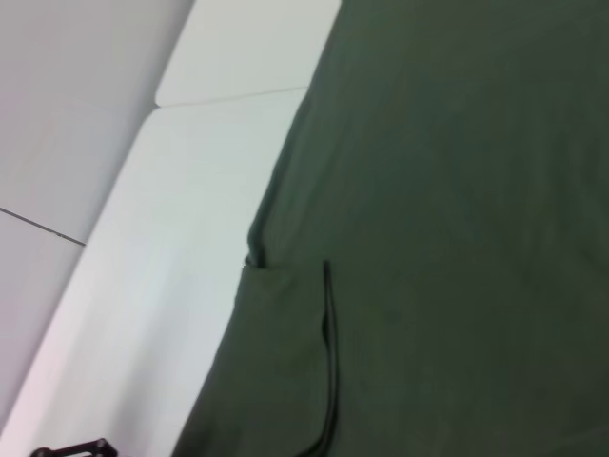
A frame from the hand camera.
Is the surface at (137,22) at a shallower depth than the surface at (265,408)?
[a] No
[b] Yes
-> a
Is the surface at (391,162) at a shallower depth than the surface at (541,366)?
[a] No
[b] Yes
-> a
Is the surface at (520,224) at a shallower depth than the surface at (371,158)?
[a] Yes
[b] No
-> a
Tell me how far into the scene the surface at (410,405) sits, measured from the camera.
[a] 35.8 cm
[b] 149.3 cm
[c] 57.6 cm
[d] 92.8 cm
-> a
